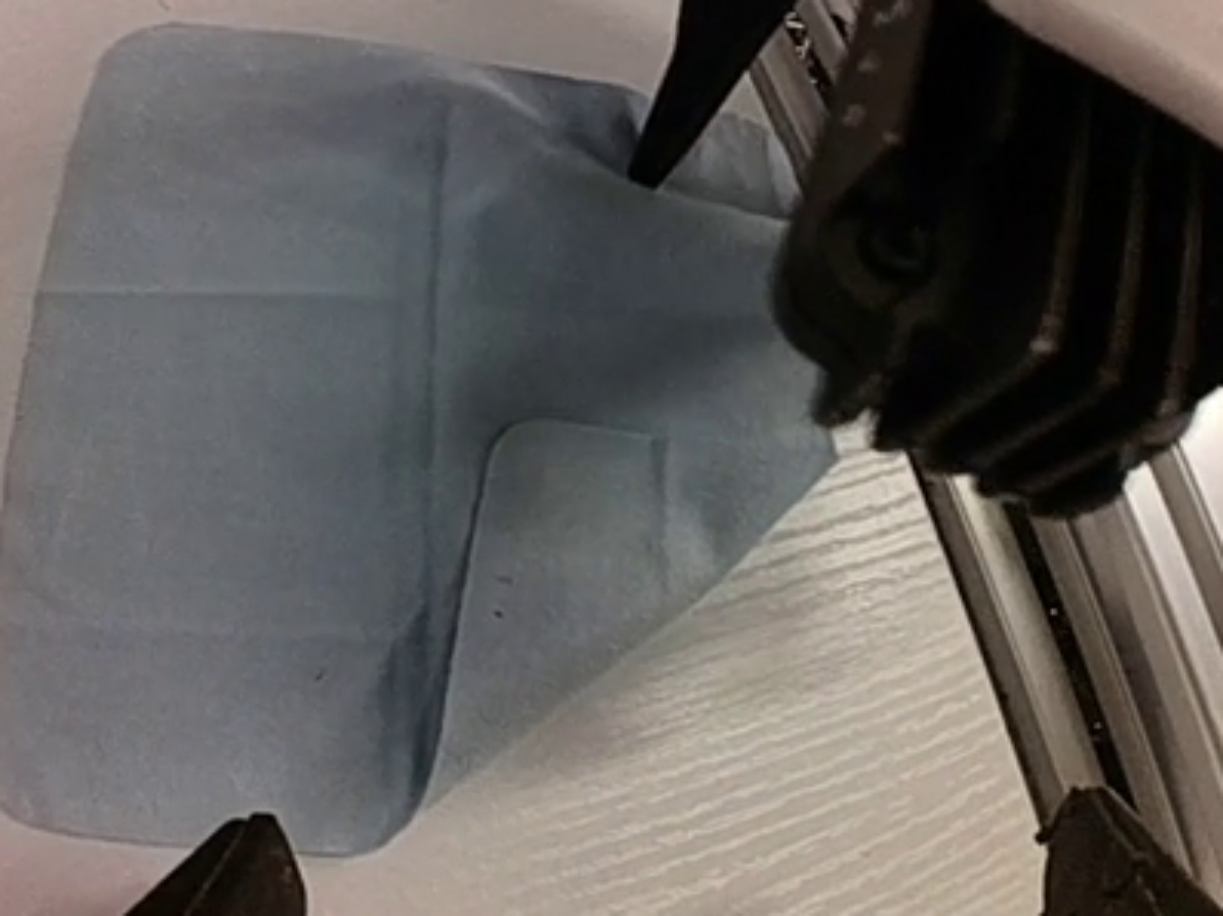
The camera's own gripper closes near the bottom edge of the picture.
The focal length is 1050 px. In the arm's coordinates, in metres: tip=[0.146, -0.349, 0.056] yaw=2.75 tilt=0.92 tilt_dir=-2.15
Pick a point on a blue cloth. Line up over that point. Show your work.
Blue cloth: pixel (265, 425)
Going straight down, the gripper lands at: (548, 865)
Offset right in the picture ~ -0.046 m
Offset up in the picture ~ 0.063 m
Picture right, in the arm's axes = (cos(yaw), sin(yaw)) = (cos(2.75), sin(2.75)) = (-0.924, 0.382)
Picture up, in the arm's axes = (-sin(yaw), cos(yaw)) = (-0.382, -0.924)
Move = offset right * picture right + offset up * picture up = -0.046 * (-0.924, 0.382) + 0.063 * (-0.382, -0.924) = (0.018, -0.076) m
New position = tip + move = (0.146, -0.349) + (0.018, -0.076) = (0.164, -0.425) m
Length of the move = sqrt(0.018**2 + (-0.076)**2) = 0.078 m
Lined up to begin with (within 0.02 m)? 0.078 >= 0.02, so no
